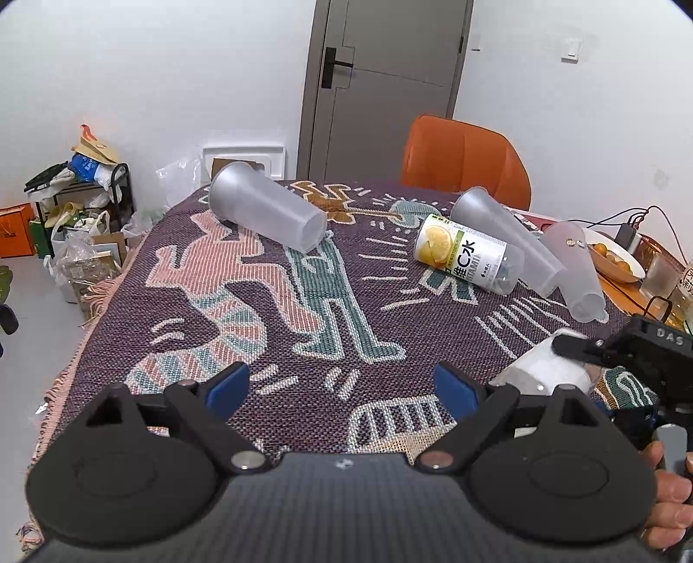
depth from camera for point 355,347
Close to 27.2 centimeters.
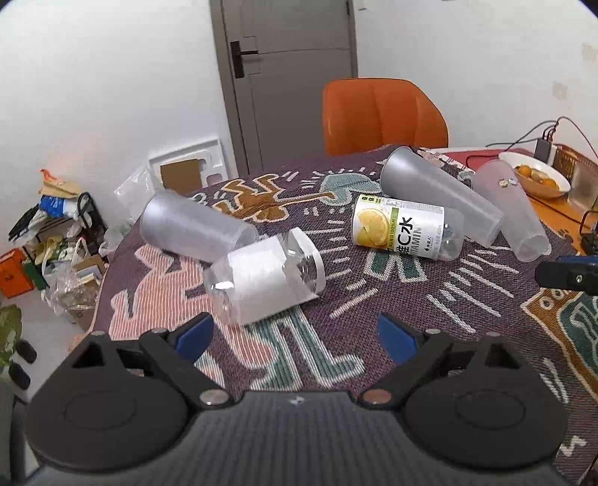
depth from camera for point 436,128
Close to 78.6 centimeters.
